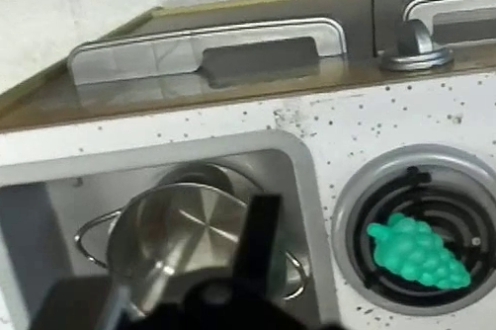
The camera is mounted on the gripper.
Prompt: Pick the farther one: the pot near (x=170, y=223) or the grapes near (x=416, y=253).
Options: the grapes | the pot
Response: the pot

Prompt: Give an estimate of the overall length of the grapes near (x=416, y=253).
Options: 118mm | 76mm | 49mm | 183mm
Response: 76mm

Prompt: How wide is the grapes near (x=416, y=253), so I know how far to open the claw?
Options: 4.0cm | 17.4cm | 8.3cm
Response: 4.0cm

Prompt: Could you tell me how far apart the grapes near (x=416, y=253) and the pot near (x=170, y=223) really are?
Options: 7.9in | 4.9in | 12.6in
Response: 7.9in

